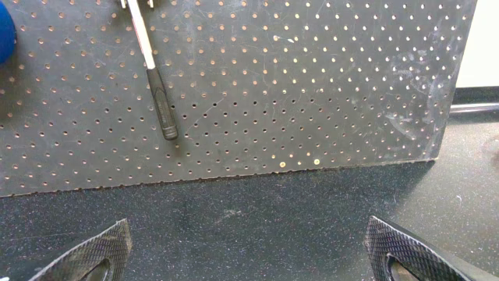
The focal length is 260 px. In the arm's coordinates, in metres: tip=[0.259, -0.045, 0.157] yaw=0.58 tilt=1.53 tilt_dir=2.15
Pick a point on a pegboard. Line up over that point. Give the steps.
Pegboard: pixel (310, 82)
Where the gripper would land: below the image
Error right in the image ≈ 0.075 m
Error up in the image ≈ 0.252 m
Image right, in the arm's axes = (cos(yaw), sin(yaw)) = (cos(0.58), sin(0.58)) = (0.836, 0.548)
Image up, in the arm's axes = (-sin(yaw), cos(yaw)) = (-0.548, 0.836)
Move = error right * image right + error up * image up = 0.075 * (0.836, 0.548) + 0.252 * (-0.548, 0.836) = (-0.075, 0.252) m
Target = tip + move = (0.259, -0.045) + (-0.075, 0.252) = (0.184, 0.207) m
Distance to move = sqrt((-0.075)^2 + 0.252^2) = 0.263 m
Lined up already (within 0.02 m)? 0.263 >= 0.02, so no
